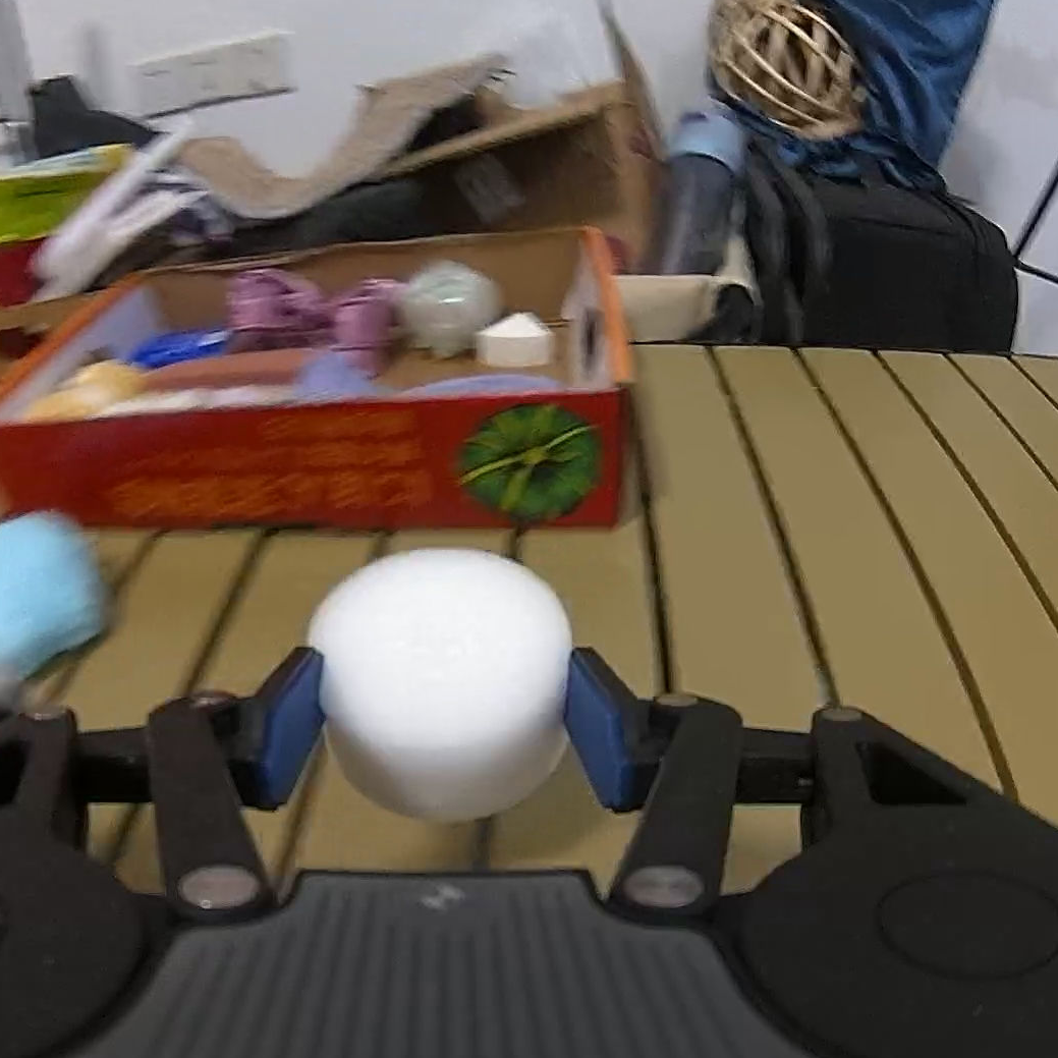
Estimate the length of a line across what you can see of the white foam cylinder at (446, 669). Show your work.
True span ≈ 5.3 cm
Opposite edges: (422, 550), (476, 818)
Span in pixels = √((476 - 422)² + (818 - 550)²) = 273 px
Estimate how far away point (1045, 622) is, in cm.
23.2
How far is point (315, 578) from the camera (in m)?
0.310
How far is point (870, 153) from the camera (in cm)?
65.7
